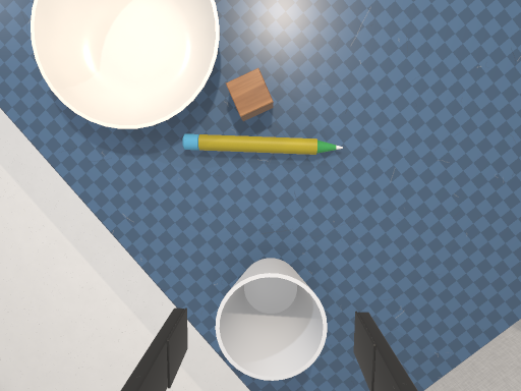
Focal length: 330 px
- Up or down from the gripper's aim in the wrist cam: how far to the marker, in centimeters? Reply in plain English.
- Looks like 7.0 centimetres up.
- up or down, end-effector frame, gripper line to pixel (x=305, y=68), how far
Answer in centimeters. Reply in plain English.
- Jog 13.8 centimetres up.
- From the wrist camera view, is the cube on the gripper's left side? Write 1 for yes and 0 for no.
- 1
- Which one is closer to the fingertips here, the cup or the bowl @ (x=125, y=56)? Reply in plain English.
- Closer one's the cup.
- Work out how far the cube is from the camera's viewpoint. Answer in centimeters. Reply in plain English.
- I'd estimate 27.3 centimetres.
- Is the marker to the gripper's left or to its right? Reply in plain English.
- Left!
